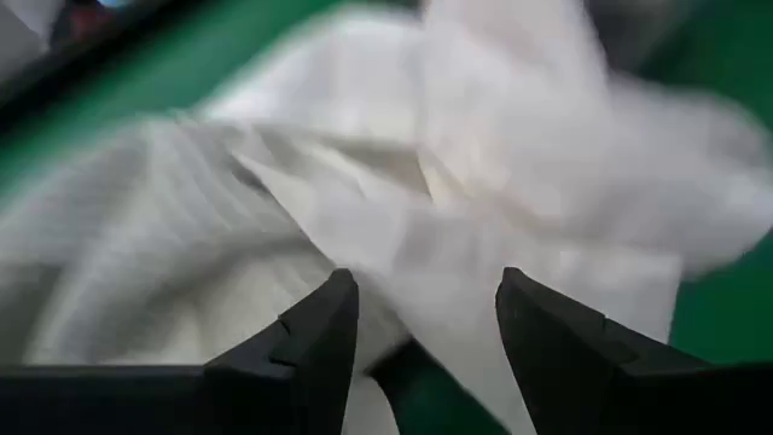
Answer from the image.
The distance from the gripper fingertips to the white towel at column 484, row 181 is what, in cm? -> 6.2 cm
